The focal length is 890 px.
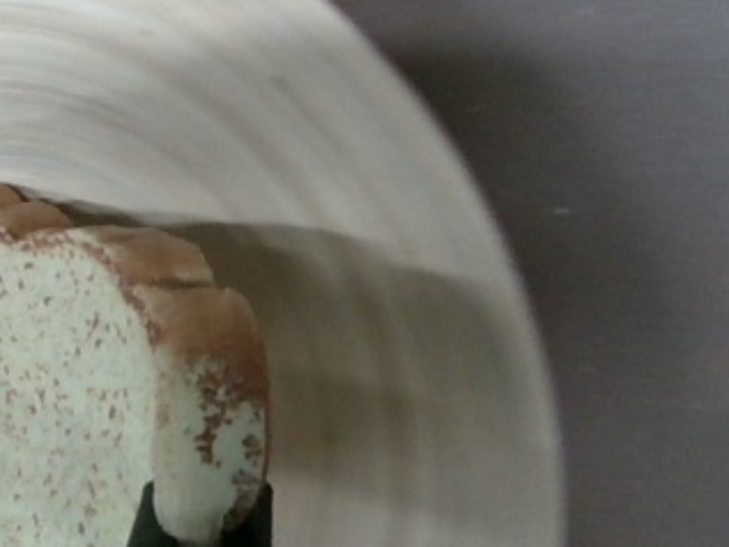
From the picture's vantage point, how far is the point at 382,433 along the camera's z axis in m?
0.218

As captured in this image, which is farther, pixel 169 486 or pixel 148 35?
pixel 148 35

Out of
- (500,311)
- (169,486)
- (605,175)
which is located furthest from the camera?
(605,175)

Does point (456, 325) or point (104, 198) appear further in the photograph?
point (104, 198)

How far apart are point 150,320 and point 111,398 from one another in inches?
1.68

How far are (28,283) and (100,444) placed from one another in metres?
0.041

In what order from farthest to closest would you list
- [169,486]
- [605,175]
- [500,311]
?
[605,175], [500,311], [169,486]

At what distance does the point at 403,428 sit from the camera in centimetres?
21.4

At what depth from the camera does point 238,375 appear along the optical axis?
0.448 ft

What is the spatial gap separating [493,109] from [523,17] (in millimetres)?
23

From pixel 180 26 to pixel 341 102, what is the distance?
43 millimetres

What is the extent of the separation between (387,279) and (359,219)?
1.5 cm

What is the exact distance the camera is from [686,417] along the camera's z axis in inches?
8.89

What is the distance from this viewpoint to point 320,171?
0.659ft

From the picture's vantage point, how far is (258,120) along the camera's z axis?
202 millimetres

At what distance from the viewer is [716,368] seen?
22.1 centimetres

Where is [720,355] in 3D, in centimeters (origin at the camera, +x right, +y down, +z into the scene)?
(8.3, 1.9, 22.0)

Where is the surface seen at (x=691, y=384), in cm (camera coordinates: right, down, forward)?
(7.7, 2.6, 22.3)

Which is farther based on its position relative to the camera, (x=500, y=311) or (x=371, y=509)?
(x=371, y=509)

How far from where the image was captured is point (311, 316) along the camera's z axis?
218 millimetres

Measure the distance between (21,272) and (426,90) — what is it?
0.351 ft

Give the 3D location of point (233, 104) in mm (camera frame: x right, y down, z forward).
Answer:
(-30, -39, 203)

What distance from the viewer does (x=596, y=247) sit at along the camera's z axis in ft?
0.725
